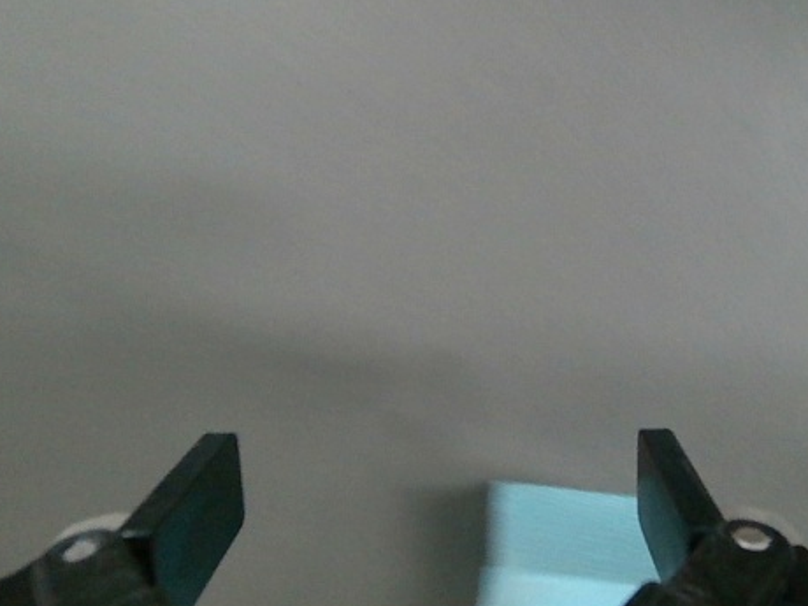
To center the blue block at pixel (x=564, y=559) on the tool axis, the gripper moves 38 millimetres to the right and 64 millimetres down.
In the gripper's forward direction, the gap from the tips to the blue block at pixel (x=564, y=559) measures 68 millimetres.
